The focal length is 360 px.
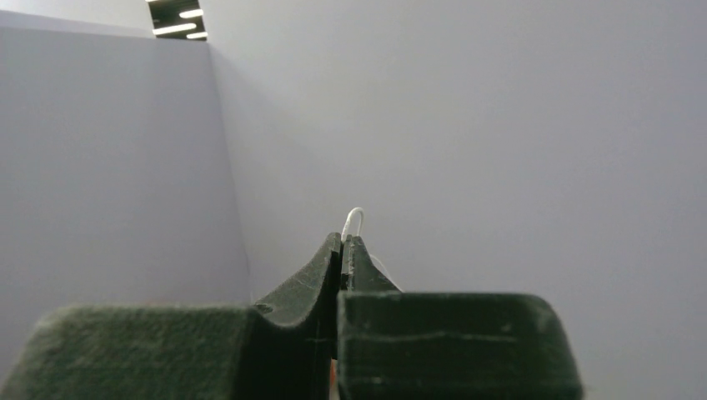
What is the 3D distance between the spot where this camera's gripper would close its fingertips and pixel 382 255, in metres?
0.758

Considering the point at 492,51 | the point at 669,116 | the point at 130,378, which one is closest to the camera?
the point at 130,378

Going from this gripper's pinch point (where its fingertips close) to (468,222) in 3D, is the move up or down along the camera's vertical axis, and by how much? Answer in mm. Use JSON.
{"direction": "down", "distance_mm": 33}

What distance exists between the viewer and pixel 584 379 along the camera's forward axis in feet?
2.381

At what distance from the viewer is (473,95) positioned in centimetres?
68.3

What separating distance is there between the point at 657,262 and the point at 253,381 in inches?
30.72

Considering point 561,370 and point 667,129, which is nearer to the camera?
point 561,370

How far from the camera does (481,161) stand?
712 mm

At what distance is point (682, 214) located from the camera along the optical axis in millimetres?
574

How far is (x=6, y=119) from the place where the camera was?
64.9 centimetres

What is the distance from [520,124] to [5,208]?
95.6 cm

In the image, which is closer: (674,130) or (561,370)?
(561,370)

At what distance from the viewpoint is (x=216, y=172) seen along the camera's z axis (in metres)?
1.058

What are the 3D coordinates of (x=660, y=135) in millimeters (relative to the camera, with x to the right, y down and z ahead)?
(469, -98, 557)

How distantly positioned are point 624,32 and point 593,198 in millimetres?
267

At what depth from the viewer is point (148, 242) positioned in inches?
35.57

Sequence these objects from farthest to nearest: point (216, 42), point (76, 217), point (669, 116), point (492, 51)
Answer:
point (216, 42)
point (76, 217)
point (492, 51)
point (669, 116)

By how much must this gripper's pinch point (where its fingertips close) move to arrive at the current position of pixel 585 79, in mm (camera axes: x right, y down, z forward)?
(374, -213, 436)

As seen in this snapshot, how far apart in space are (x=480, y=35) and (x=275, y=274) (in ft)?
2.815

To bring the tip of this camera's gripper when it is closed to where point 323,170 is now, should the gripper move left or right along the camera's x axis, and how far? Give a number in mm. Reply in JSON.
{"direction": "left", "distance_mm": 85}

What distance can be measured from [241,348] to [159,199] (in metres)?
1.015

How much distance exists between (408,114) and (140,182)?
2.156 feet

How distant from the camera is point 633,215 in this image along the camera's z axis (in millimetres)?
610

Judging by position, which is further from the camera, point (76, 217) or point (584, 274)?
point (76, 217)

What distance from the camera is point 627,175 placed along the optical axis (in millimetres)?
595

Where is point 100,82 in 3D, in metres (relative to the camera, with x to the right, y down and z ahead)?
(-0.562, -0.251, 0.774)

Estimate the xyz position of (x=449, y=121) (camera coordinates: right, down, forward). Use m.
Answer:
(0.179, -0.153, 0.720)
